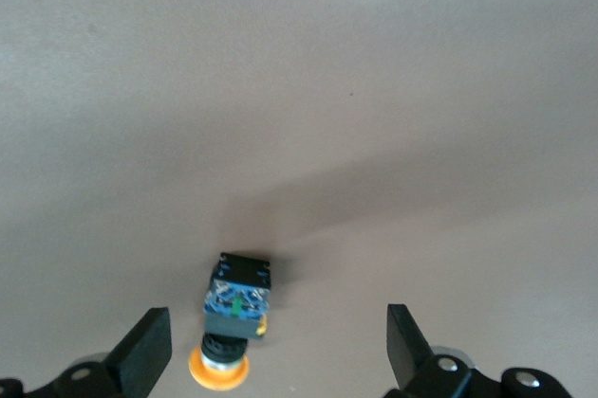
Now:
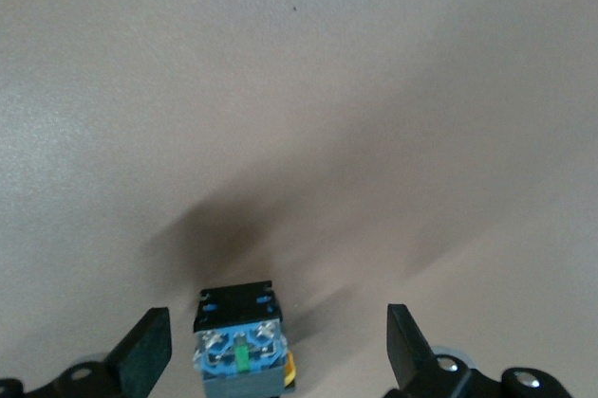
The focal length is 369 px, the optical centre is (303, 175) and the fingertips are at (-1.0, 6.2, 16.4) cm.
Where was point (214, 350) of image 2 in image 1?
[221, 295]
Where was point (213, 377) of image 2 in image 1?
[213, 312]
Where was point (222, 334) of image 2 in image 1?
[230, 287]
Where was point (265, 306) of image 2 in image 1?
[262, 278]
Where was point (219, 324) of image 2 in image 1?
[229, 280]
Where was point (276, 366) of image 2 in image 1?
[256, 319]
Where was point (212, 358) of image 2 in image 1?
[217, 300]
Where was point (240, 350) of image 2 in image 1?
[237, 301]
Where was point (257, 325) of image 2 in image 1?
[253, 289]
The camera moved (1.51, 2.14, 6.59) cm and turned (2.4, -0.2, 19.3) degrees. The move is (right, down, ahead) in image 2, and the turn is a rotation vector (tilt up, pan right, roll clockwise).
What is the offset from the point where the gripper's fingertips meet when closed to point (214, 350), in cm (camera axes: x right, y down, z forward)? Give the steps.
Same point in image 1: (221, 295)
Lens distortion: small
Corrected for the turn = (221, 295) rotated by (-2.4, 0.2, -19.3) degrees = (269, 333)
Shift in x = 269 - 214 = 55 px
Pixels from centre = 269 - 303 = -34 px
Depth = (focal length · move right - pixels from centre · move ahead) / shift = (369 · 1.51 - (-34) · 6.59) / 55 = (557.19 - (-224.06)) / 55 = 781.25 / 55 = 14.2 cm
Right of the camera = (x - centre x) · depth / focal length = (214 - 303) · 14.2 / 369 = -3.4 cm
Down from the camera = (y - centre y) · depth / focal length = (350 - 175) · 14.2 / 369 = 6.7 cm
From the fingertips = (right, down, depth) - fingertips = (-3.4, 6.7, 14.2) - (-1.0, 6.2, 16.4) = (-2.4, 0.5, -2.2) cm
Would the fingertips close on that exact spot? maybe
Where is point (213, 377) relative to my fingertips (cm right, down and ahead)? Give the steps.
Same point in image 1: (213, 312)
Lens distortion: small
Corrected for the turn = (213, 312) rotated by (-2.4, 0.2, -19.3) degrees = (267, 352)
Shift in x = 267 - 213 = 54 px
Pixels from centre = 267 - 303 = -36 px
Depth = (focal length · move right - pixels from centre · move ahead) / shift = (369 · 1.51 - (-36) · 6.59) / 54 = (557.19 - (-237.24)) / 54 = 794.43 / 54 = 14.7 cm
Right of the camera = (x - centre x) · depth / focal length = (213 - 303) · 14.7 / 369 = -3.6 cm
Down from the camera = (y - centre y) · depth / focal length = (377 - 175) · 14.7 / 369 = 8.0 cm
From the fingertips = (right, down, depth) - fingertips = (-3.6, 8.0, 14.7) - (-1.0, 6.2, 16.4) = (-2.6, 1.8, -1.7) cm
Would the fingertips close on that exact spot? maybe
